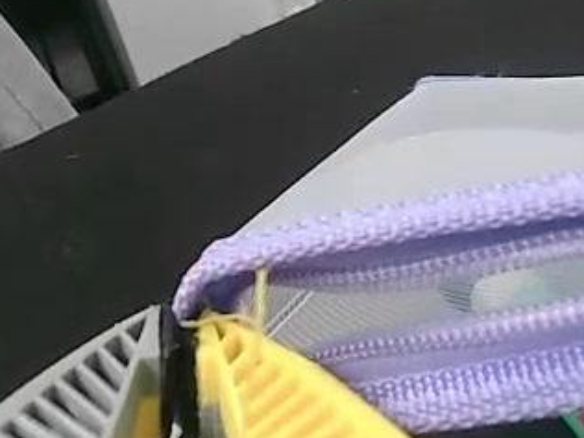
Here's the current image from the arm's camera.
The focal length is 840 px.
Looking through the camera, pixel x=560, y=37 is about 0.344 m away.
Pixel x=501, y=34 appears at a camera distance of 0.360 m.
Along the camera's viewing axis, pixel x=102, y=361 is 0.126 m out.
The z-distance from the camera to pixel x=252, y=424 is 0.107 m.
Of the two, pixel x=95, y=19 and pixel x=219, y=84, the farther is pixel x=95, y=19.
